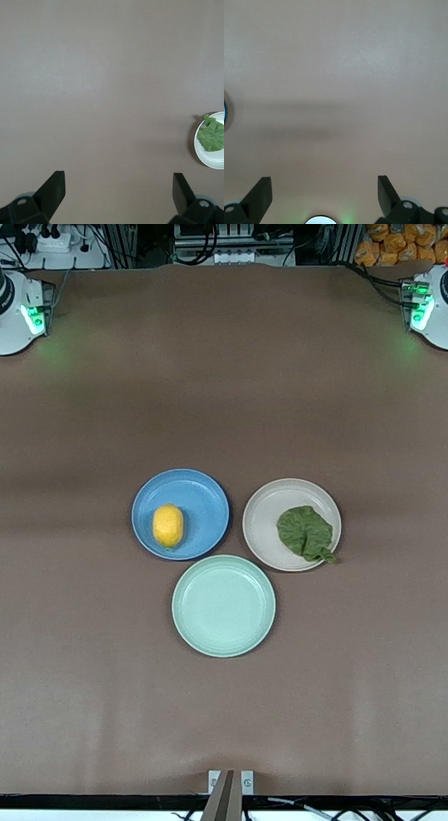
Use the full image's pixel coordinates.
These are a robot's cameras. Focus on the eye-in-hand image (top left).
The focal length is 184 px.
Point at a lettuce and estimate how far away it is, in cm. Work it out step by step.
Pixel: (212, 135)
Endpoints: (207, 151), (219, 122)
Size in pixels = √((219 - 207)² + (151 - 122)²) = 31 px
True size ≈ 10.6 cm
Depth = focal length · true size / size in pixels = 184 · 10.6 / 31 = 62.9 cm
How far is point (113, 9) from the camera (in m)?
0.587
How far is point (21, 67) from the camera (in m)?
0.592
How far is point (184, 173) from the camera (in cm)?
64.3
